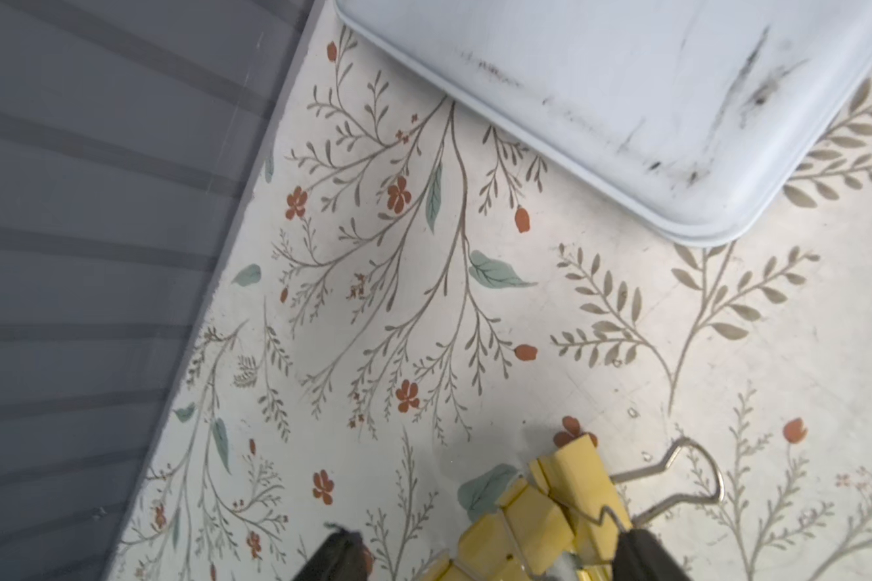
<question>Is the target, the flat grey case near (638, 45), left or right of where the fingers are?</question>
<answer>right</answer>
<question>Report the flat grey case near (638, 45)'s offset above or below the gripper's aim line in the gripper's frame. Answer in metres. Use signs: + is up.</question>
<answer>0.092</answer>
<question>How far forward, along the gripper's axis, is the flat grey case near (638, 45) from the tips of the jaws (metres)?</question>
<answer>0.084</answer>
